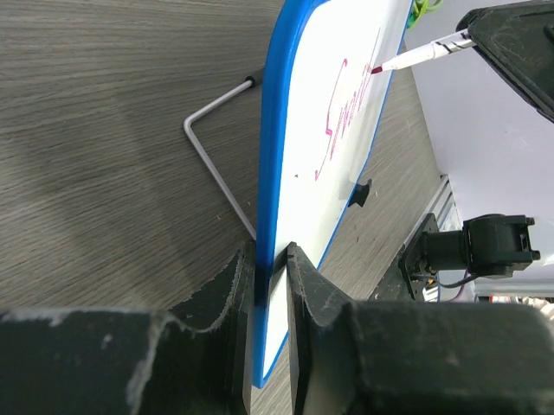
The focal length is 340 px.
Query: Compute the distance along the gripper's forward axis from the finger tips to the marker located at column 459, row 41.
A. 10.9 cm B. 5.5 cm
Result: A
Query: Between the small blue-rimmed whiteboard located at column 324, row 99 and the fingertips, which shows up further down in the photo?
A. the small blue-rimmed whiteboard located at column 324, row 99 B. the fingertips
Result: B
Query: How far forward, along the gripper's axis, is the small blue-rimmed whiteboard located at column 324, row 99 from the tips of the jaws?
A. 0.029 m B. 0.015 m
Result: A
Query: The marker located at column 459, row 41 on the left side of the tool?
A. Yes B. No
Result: B
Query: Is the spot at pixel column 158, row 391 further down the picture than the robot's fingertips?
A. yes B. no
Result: A
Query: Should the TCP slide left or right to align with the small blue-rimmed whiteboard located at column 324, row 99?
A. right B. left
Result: A
